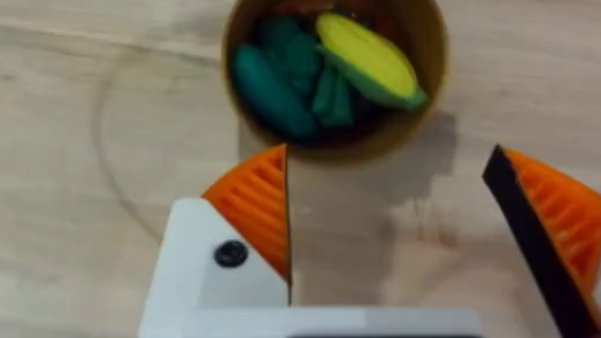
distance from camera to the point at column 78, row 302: 351 millimetres
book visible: no
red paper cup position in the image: no red paper cup in view
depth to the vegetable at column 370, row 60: 271 millimetres
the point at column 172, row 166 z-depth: 345 millimetres
